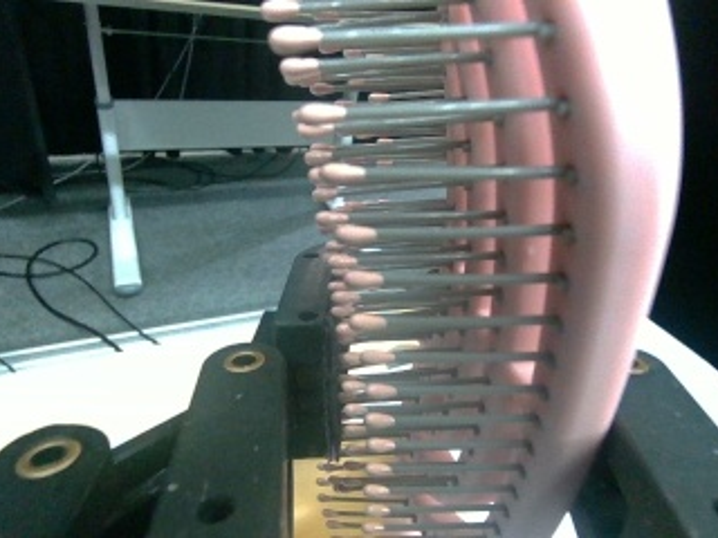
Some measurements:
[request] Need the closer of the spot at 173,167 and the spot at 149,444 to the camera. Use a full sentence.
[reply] Of the spot at 149,444 and the spot at 173,167, the one nearer the lens is the spot at 149,444.
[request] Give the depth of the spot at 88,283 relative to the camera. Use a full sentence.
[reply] From where the picture was taken, the spot at 88,283 is about 1.32 meters away.
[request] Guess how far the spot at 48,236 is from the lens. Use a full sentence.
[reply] From where the picture was taken, the spot at 48,236 is about 1.45 meters away.
